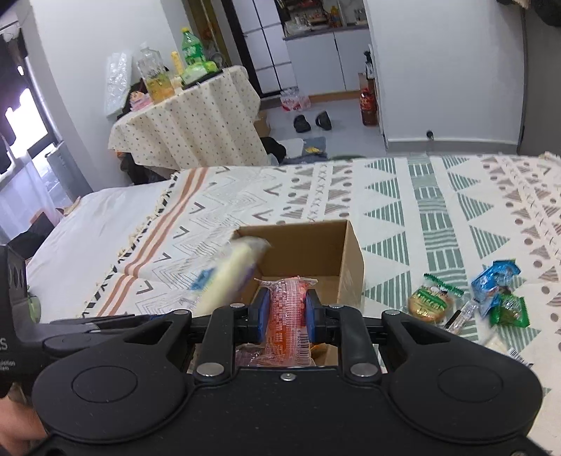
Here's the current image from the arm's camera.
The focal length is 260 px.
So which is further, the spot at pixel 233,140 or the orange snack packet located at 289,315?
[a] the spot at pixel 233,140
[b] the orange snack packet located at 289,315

a

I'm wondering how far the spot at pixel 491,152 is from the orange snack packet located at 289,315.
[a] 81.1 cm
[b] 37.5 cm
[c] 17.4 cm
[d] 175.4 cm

d

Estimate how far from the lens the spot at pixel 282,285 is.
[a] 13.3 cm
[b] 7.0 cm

a

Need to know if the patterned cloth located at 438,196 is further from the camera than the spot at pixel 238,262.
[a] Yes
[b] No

a

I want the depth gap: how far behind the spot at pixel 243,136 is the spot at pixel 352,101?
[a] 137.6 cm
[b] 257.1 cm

a

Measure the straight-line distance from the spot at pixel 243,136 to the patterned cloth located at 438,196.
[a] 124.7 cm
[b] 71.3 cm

b

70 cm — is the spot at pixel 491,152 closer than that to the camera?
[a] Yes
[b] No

b

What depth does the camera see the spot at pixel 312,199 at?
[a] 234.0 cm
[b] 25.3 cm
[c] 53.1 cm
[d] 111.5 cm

c

